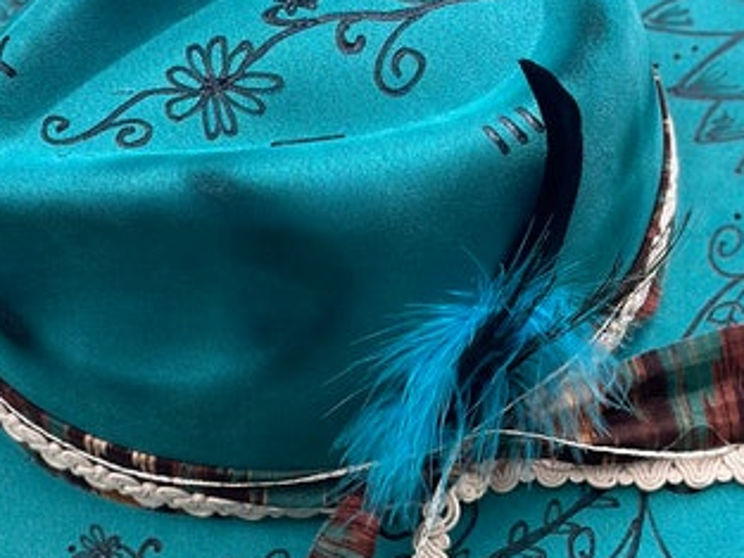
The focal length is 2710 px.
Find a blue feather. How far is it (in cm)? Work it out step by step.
Location: (490, 352)
Edges: (395, 518), (576, 105)
Apparent size = √((576 - 395)² + (518 - 105)²) = 451 px
Real size ≈ 11.4 cm
Depth = focal length · real size / apparent size = 2710 · 11.4 / 451 = 68.5 cm
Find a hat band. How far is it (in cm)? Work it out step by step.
Location: (231, 483)
Edges: (24, 447), (659, 276)
Apparent size = √((659 - 24)² + (447 - 276)²) = 658 px
Real size ≈ 17.3 cm
Depth = focal length · real size / apparent size = 2710 · 17.3 / 658 = 71.3 cm
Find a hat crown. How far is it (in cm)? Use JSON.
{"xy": [279, 136], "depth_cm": 66.3}
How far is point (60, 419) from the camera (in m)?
0.712
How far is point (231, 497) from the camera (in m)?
0.709
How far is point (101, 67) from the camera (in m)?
0.690
